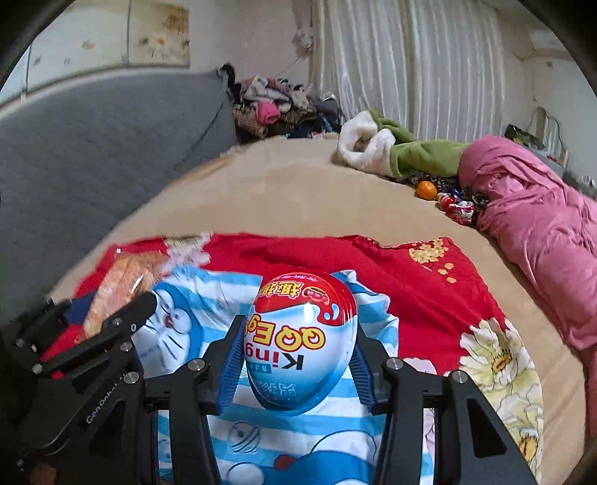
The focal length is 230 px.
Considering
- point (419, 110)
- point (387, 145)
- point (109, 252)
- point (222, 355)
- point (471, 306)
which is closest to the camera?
point (222, 355)

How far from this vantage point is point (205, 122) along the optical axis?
1024 mm

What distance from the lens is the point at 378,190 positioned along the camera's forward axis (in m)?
0.616

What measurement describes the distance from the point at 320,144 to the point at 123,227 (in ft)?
3.357

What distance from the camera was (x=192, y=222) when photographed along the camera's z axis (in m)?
0.502

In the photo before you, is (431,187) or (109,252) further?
(431,187)

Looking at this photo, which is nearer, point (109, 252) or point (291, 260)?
point (291, 260)

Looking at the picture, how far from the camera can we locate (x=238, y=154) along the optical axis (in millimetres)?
1049

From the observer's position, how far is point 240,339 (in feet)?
0.309

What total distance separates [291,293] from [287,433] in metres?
0.175

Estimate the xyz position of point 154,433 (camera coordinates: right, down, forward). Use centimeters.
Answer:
(-4.8, 5.9, 5.0)

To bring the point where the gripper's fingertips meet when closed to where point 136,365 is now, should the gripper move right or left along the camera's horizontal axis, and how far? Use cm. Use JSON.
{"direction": "left", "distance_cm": 7.6}

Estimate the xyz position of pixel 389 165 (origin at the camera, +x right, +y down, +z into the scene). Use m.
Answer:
(0.302, -0.310, 0.658)

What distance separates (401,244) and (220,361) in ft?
1.232

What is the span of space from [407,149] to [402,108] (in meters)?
1.696

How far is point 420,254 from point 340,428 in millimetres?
299

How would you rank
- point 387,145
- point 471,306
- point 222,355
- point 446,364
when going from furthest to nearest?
point 387,145 → point 471,306 → point 446,364 → point 222,355

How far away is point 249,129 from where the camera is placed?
1.333 m

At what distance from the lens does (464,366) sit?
199mm

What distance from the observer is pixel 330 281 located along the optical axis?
0.335 ft

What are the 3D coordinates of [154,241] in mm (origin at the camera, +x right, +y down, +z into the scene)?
(-316, -42, 438)

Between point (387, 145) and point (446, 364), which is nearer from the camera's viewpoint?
point (446, 364)

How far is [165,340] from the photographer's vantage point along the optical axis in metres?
0.251

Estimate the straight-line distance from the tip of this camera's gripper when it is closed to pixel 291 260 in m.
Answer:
0.204

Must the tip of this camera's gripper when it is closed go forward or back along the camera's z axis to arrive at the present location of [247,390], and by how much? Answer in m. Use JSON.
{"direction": "forward", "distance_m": 0.082}

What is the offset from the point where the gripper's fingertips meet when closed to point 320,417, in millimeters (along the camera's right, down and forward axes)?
(22, 117, 57)

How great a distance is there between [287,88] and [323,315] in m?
2.026
